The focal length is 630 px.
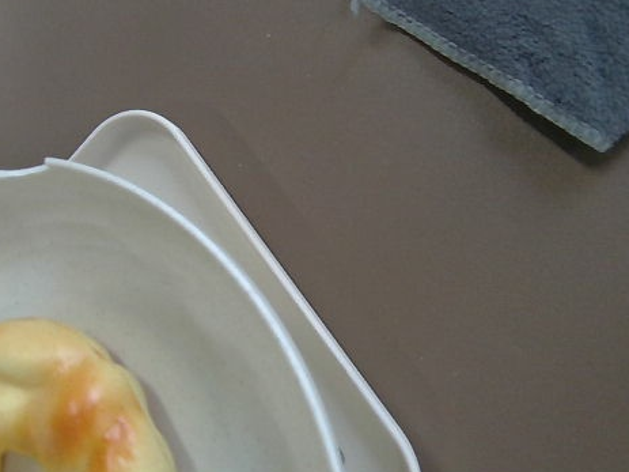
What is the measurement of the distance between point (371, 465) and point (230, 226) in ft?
0.373

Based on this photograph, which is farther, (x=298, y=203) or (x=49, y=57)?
(x=49, y=57)

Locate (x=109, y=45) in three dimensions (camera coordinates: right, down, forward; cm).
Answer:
(-10.3, -9.5, 30.7)

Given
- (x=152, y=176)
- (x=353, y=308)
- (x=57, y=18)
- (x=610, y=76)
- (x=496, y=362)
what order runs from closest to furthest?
(x=610, y=76) < (x=496, y=362) < (x=353, y=308) < (x=152, y=176) < (x=57, y=18)

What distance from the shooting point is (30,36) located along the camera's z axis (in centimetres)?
32.7

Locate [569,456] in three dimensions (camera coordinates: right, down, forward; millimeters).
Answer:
(88, 76, 225)

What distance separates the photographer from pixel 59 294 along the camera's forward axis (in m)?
0.200

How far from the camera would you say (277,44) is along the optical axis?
0.270m

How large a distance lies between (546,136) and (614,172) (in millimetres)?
26

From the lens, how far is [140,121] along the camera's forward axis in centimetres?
29.1

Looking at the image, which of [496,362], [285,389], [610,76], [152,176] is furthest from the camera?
[152,176]

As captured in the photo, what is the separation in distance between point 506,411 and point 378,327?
0.055m

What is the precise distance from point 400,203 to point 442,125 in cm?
3.4

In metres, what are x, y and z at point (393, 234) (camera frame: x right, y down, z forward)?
(0.031, -0.001, 0.250)

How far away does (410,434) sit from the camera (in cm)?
24.8

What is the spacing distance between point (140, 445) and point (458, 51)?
0.566ft

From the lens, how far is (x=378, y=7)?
0.803ft

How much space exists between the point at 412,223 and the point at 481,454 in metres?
0.089

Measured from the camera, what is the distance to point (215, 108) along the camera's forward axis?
28.3 cm

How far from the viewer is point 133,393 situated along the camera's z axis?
178 millimetres

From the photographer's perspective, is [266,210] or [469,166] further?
[266,210]

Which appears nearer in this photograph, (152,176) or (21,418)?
(21,418)

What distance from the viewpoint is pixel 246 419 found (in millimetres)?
179
